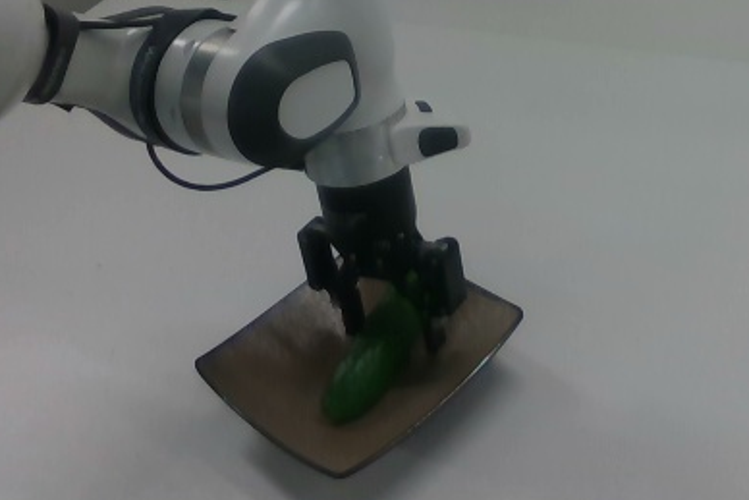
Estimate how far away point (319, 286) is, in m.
0.988
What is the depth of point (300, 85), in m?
0.779
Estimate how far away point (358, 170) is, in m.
0.874
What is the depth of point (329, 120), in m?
0.804
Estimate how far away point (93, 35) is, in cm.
79.1
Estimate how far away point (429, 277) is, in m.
0.955
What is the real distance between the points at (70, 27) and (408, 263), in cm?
31.8
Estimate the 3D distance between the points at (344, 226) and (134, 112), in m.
0.184
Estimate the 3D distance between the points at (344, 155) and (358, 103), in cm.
4.2
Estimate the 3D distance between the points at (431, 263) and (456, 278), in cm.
3.0
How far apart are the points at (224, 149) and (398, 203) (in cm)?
17.3
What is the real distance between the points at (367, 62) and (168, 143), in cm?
15.1
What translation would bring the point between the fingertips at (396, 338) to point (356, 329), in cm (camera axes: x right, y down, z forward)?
-3.6, -0.6, 1.1
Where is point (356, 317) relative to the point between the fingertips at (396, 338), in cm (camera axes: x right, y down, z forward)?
-3.6, -1.6, 1.0
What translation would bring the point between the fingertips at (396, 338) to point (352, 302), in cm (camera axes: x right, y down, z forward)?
-3.8, -3.0, 0.3
